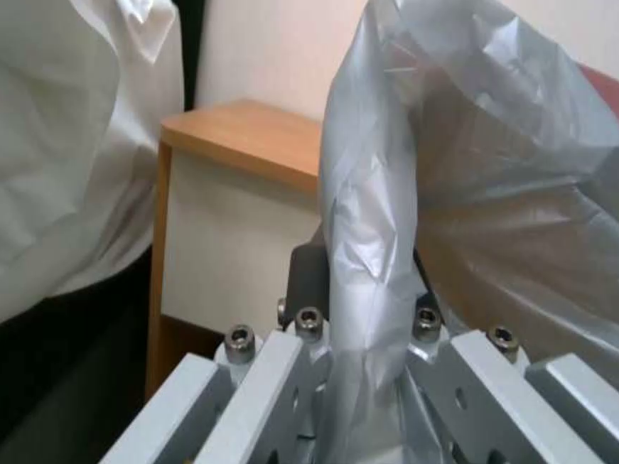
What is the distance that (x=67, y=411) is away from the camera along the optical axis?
0.43 metres

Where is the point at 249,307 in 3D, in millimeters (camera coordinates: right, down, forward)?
(-64, 60, 374)

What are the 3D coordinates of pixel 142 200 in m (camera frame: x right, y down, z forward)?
(-0.220, -0.031, 0.459)

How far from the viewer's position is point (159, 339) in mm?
396

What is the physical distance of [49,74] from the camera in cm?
18.2

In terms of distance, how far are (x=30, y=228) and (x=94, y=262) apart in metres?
0.17

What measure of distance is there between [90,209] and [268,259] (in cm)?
18.0

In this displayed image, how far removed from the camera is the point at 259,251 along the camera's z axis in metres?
0.36

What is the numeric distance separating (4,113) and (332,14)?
20.19 inches

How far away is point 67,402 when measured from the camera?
0.43 m

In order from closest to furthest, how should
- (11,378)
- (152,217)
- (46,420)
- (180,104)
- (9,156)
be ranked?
(9,156), (11,378), (46,420), (152,217), (180,104)

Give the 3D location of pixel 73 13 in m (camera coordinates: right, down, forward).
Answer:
(-0.107, -0.075, 0.158)

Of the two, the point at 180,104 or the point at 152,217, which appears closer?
the point at 152,217

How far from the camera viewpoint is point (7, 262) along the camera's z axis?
20.1 centimetres

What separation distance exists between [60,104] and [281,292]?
228 mm

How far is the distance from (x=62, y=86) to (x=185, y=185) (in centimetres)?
15.9

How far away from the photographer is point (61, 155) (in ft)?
0.68

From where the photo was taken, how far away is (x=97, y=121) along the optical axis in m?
0.20

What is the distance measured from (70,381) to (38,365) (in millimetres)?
75

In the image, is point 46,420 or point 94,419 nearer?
point 46,420

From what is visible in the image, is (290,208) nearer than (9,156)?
No

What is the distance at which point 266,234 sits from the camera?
0.35 meters

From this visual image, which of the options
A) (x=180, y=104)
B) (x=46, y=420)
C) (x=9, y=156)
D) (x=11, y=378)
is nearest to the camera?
(x=9, y=156)
